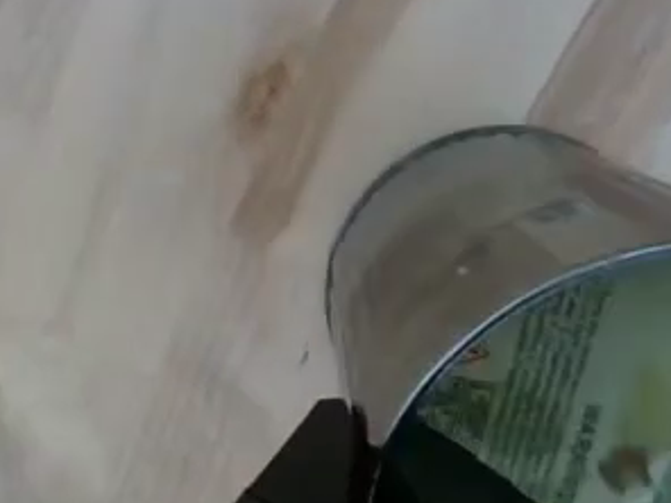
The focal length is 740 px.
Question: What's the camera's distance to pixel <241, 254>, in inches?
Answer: It's 6.9 in away.

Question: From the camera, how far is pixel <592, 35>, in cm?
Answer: It's 16.5 cm away.

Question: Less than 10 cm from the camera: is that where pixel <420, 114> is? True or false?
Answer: False.

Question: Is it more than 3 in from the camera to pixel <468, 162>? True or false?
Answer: True.

